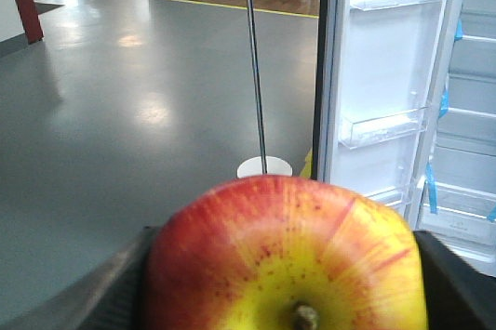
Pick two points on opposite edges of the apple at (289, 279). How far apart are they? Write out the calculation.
Real span ~ 5.9 cm
Opposite edges: (145, 279), (422, 279)
Span in the image = 422 - 145 = 277 px
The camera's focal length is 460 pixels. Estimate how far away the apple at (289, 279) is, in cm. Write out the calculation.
Distance = focal length * real span / span in the image = 460 * 5.9 / 277 = 9.8 cm
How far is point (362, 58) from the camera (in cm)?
119.6
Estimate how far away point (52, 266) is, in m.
1.794
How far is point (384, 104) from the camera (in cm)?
131.9
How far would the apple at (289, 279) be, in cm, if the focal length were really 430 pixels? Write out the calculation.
Distance = focal length * real span / span in the image = 430 * 5.9 / 277 = 9.2 cm
